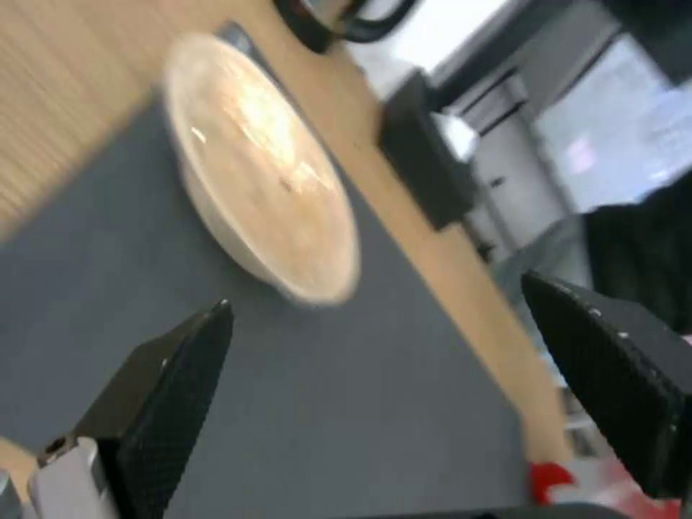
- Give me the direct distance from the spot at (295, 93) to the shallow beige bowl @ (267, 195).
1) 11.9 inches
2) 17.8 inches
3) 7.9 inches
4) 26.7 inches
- 3
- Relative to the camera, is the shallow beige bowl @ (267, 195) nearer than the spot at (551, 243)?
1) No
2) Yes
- 2
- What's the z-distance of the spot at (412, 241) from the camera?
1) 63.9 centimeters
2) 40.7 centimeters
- 1
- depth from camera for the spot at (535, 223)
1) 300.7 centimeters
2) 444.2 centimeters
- 1
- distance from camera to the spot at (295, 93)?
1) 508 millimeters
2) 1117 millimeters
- 1
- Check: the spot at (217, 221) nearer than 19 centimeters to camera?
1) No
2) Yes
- 1
